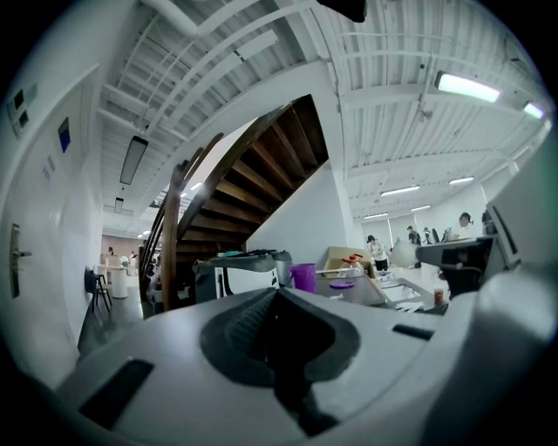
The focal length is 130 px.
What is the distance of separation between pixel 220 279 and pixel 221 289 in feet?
0.26

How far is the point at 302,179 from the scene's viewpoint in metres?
2.07

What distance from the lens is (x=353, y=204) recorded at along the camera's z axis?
13.579 feet

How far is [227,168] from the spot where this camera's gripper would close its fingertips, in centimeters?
126.8

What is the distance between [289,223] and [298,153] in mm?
1074

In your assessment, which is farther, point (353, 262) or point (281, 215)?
point (281, 215)

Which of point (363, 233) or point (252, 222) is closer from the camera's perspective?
point (252, 222)

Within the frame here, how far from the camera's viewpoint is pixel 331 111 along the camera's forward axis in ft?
3.30

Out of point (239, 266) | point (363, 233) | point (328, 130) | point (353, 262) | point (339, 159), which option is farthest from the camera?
point (363, 233)

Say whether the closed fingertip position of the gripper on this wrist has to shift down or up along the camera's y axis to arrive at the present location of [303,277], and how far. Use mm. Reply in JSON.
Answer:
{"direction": "down", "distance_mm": 242}

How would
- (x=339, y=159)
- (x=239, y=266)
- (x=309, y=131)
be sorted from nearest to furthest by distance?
1. (x=239, y=266)
2. (x=309, y=131)
3. (x=339, y=159)

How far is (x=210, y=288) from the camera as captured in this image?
2.919 feet

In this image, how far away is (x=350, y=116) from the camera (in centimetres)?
123.1

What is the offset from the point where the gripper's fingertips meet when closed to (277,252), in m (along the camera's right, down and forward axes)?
(0.009, 0.336, 1.628)

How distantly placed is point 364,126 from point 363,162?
0.98 meters

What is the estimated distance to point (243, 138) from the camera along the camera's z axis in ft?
3.61

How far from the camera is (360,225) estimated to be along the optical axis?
5525 mm

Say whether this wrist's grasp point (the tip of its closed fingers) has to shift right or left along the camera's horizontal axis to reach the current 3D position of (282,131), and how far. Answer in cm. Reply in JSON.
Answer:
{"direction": "right", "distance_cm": 6.5}

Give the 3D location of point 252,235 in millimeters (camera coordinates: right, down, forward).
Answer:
(-441, 227, 2378)

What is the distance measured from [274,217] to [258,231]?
0.39 metres

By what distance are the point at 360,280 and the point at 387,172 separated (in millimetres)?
2829

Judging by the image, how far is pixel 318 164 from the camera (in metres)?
1.99

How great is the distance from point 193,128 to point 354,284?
7.218ft

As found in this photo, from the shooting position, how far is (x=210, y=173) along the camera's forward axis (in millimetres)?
1244

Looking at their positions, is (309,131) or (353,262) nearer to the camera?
(353,262)

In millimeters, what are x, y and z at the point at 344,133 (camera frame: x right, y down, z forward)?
(814, -1070, 1281)

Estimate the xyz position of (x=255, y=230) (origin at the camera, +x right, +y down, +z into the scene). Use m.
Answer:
(-0.367, 0.127, 2.323)
